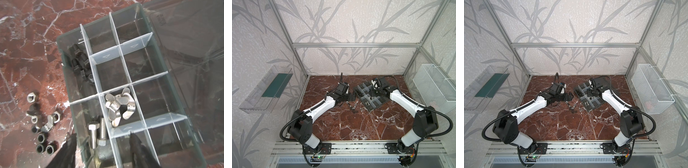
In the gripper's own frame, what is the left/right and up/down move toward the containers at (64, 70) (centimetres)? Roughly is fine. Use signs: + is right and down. [-8, 0]
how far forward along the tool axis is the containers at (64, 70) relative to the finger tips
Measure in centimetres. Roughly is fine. 15
